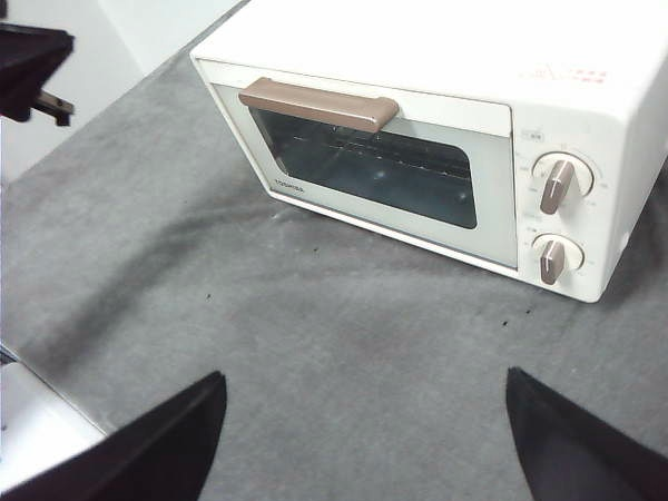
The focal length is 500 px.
### In this picture, the oven at [445, 100] is left of the gripper or right?
right

### Does the TCP fall short of the oven at [445, 100] after 10 cm along its heading?
yes

### In the gripper's frame of reference, is the oven at [445, 100] up or down from the jaws' axis, and how much? A rough figure will do.
5 cm up

